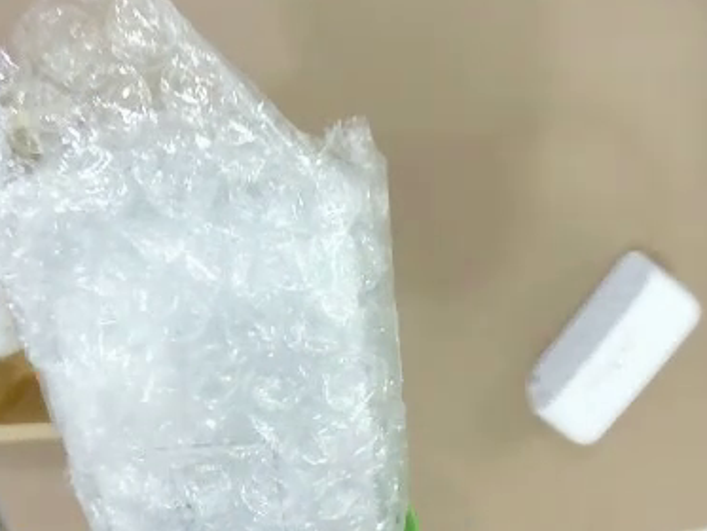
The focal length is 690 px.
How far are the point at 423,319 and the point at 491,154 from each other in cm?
13.6

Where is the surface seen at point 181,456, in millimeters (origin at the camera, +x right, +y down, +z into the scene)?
(-28, 31, 107)

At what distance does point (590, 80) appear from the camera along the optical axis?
46.7 centimetres

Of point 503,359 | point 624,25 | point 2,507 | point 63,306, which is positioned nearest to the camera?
point 63,306

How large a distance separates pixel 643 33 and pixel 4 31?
48.4 cm

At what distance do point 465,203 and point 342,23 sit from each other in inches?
6.13

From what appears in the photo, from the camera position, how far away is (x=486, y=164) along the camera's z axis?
49.1 cm

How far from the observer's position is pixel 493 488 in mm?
571

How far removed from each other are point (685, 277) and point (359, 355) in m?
0.476

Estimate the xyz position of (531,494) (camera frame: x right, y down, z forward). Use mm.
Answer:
(160, 196, 570)

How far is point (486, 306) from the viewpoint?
20.58 inches

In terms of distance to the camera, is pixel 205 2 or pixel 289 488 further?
pixel 205 2

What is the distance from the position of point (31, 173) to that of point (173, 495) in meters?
0.058

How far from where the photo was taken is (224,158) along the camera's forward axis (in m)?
0.101

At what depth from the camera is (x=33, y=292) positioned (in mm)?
101

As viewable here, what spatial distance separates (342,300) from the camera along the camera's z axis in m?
0.105

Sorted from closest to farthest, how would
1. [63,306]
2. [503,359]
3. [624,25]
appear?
[63,306], [624,25], [503,359]

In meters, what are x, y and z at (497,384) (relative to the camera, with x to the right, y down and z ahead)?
(0.117, 0.093, 0.541)

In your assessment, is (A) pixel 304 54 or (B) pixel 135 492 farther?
(A) pixel 304 54

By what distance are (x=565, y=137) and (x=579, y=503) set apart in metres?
0.316

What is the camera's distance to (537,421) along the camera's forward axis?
54.9 cm

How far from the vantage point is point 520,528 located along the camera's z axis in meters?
0.582

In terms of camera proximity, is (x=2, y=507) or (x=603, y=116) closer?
(x=603, y=116)
